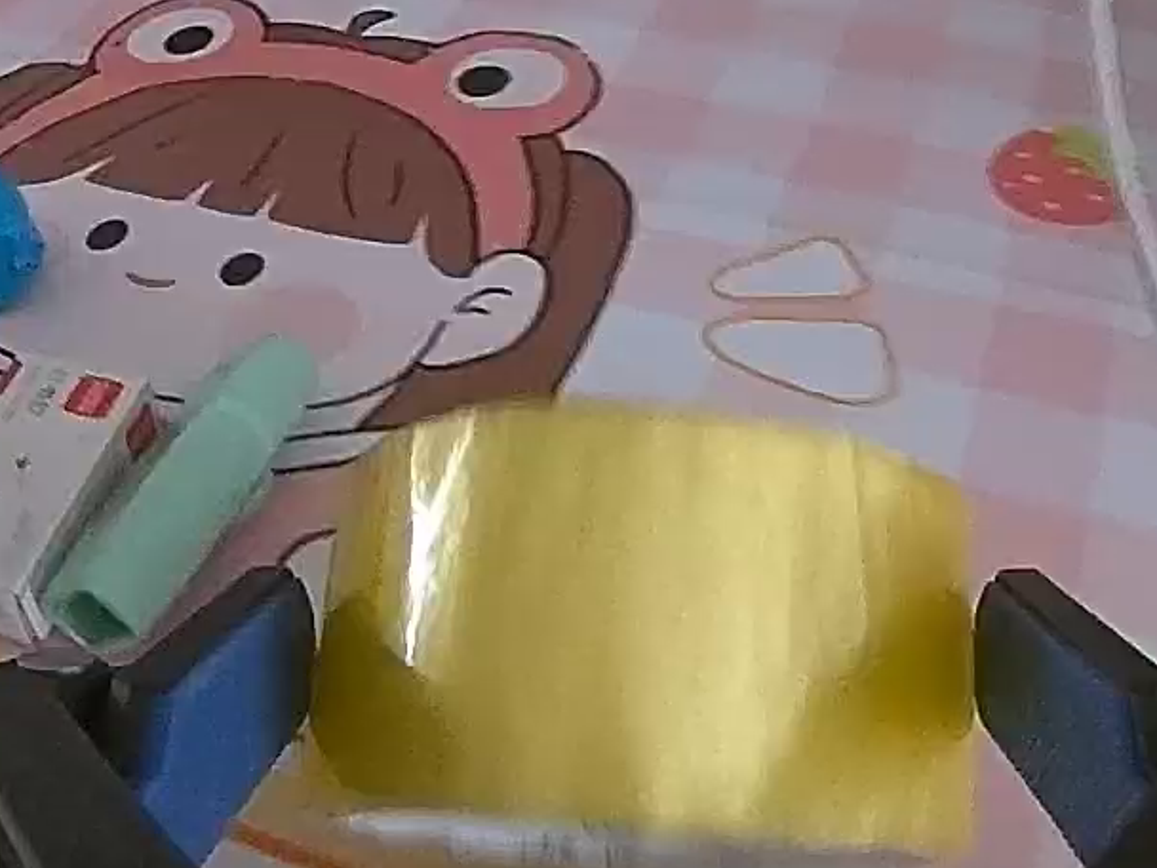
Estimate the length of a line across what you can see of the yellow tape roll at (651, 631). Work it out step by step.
True size ~ 3.8 cm
Edge pixels: (629, 844), (687, 412)
Apparent size = sqrt((687 - 629)**2 + (844 - 412)**2) = 436 px
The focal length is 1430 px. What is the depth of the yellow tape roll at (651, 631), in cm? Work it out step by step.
Depth = focal length * true size / apparent size = 1430 * 3.8 / 436 = 12.5 cm
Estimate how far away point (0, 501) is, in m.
0.231
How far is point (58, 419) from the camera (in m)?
0.247
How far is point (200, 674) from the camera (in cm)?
10.9
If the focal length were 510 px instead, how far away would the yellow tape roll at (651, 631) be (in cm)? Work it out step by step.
Depth = focal length * true size / apparent size = 510 * 3.8 / 436 = 4.4 cm
